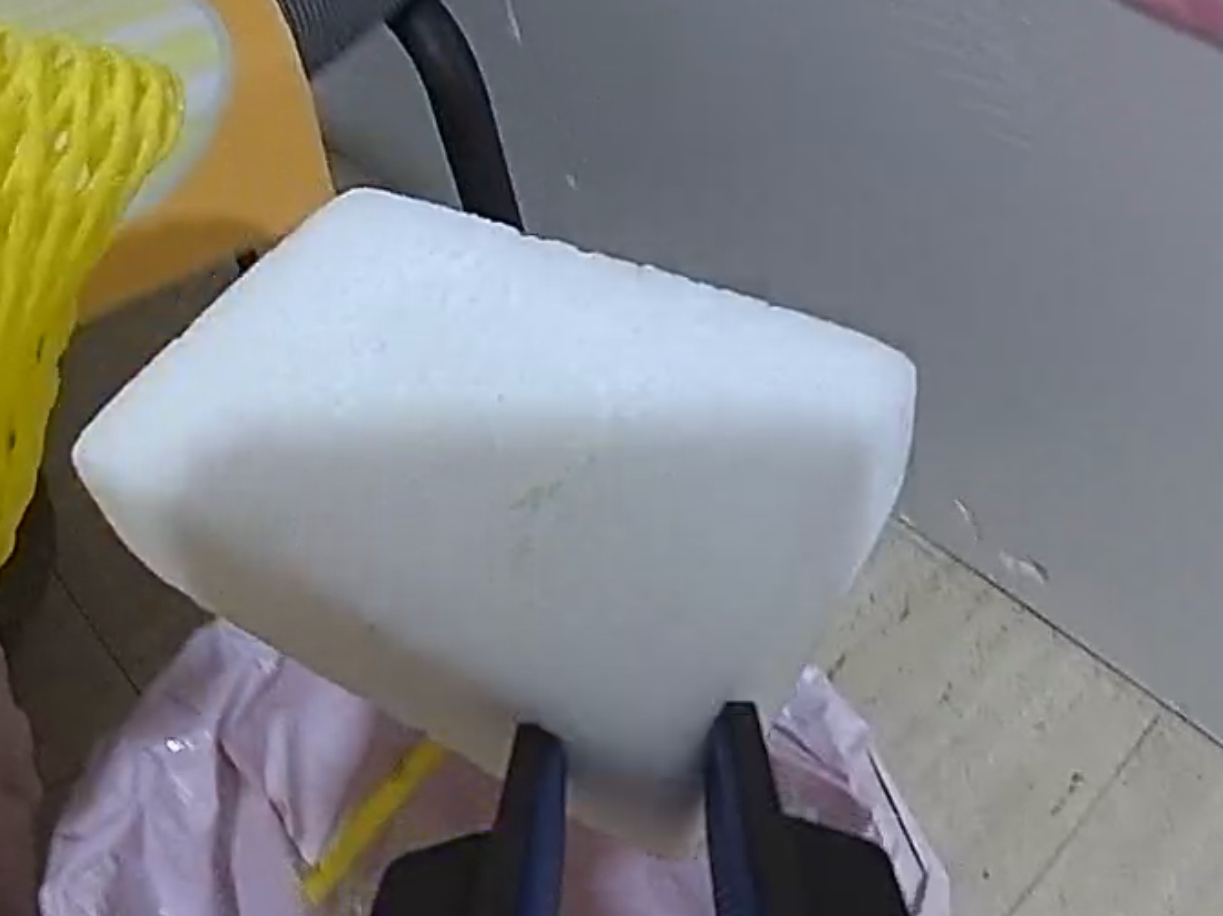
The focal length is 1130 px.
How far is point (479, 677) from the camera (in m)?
0.123
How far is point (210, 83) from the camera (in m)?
0.281
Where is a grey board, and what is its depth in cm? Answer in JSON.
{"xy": [1174, 280], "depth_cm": 48.4}
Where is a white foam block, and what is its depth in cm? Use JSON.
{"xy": [499, 499], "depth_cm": 13.2}
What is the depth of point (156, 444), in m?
0.144
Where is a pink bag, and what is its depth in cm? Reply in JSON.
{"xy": [188, 809], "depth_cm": 34.5}
